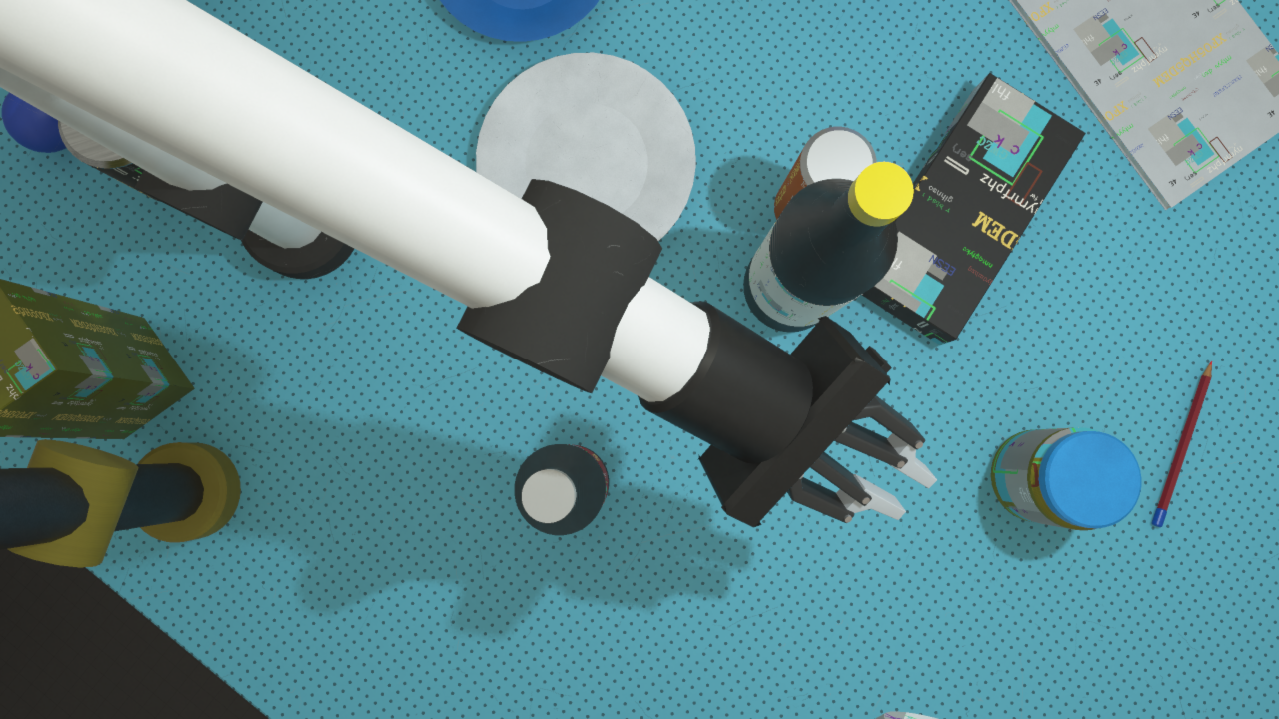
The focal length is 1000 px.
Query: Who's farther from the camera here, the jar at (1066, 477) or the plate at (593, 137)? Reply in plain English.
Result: The plate is more distant.
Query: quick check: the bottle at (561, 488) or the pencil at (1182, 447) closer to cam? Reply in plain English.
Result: It looks like the bottle is nearer.
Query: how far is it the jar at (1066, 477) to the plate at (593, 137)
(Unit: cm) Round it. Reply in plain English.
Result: The distance is about 44 cm.
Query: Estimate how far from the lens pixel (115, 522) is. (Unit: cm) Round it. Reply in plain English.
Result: 62 cm.
